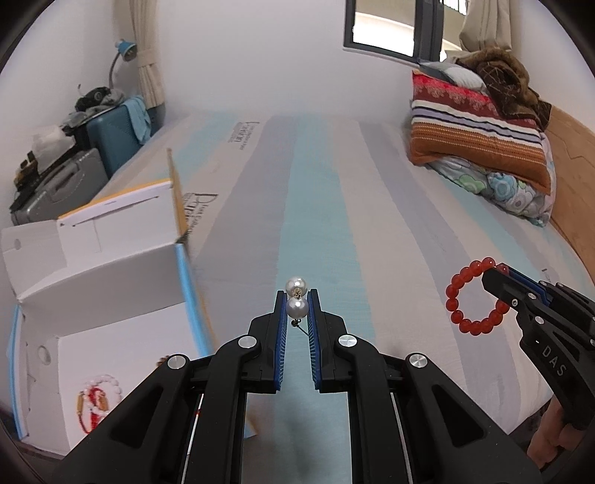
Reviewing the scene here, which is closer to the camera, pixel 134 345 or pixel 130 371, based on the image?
pixel 130 371

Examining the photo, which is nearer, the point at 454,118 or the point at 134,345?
the point at 134,345

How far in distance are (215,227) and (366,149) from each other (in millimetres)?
671

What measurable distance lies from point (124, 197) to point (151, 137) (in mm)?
804

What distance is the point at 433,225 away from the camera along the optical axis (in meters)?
0.51

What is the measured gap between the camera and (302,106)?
1007mm

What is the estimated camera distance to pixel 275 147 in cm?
78.7

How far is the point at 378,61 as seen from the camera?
81.7 cm

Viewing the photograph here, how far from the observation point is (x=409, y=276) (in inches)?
15.02

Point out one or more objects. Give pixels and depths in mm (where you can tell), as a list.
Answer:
- open white box [93, 268]
- wooden headboard [573, 179]
- pearl earring [296, 298]: 117 mm
- red bead bracelet [474, 298]

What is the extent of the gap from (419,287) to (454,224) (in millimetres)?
300

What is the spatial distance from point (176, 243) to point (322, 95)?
1.07m

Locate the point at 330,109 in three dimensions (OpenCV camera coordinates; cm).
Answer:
(17.4, -68.8, 101.4)

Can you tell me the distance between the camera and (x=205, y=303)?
323 mm

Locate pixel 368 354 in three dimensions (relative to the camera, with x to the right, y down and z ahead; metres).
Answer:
(0.024, 0.037, 0.068)

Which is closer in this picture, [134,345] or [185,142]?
[134,345]

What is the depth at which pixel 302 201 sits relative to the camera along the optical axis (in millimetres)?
545

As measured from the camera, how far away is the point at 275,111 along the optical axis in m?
1.02
